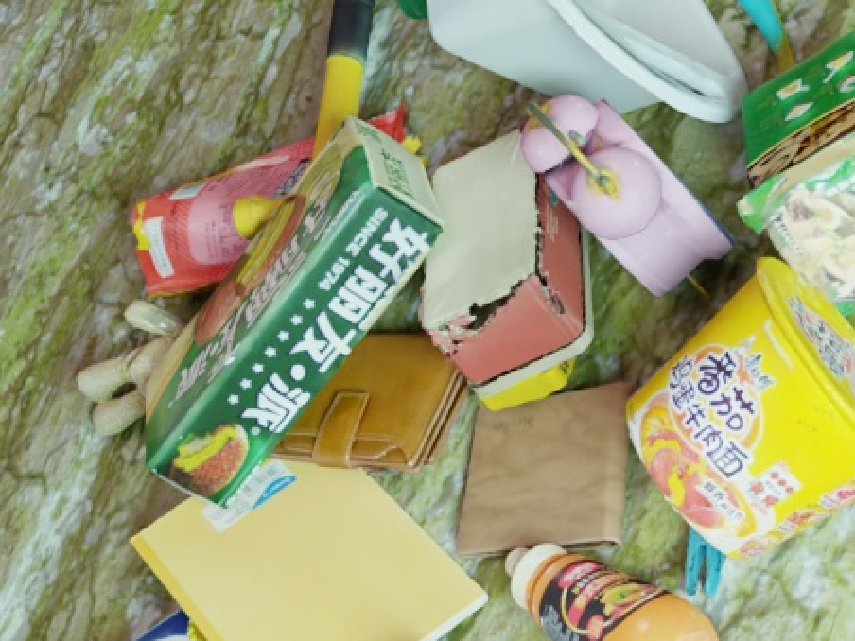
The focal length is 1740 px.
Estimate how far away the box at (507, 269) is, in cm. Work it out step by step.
Edges: (507, 132), (507, 406)
Physical size: about 16.7 cm
Size in the image = 406 - 132 = 274 px
Depth = focal length * physical size / size in the image = 1740 * 16.7 / 274 = 106.1 cm
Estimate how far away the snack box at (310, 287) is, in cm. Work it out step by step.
Edges: (412, 152), (153, 473)
Physical size: about 26.0 cm
Size in the image = sqrt((412 - 153)^2 + (473 - 152)^2) = 412 px
Depth = focal length * physical size / size in the image = 1740 * 26.0 / 412 = 109.8 cm
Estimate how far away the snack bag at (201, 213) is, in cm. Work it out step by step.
Edges: (131, 234), (406, 133)
Physical size: about 20.6 cm
Size in the image = sqrt((406 - 131)^2 + (234 - 133)^2) = 293 px
Depth = focal length * physical size / size in the image = 1740 * 20.6 / 293 = 122.3 cm
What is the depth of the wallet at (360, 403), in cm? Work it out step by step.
Edges: (426, 335), (321, 465)
Physical size: about 10.7 cm
Size in the image = sqrt((426 - 321)^2 + (465 - 335)^2) = 167 px
Depth = focal length * physical size / size in the image = 1740 * 10.7 / 167 = 111.5 cm
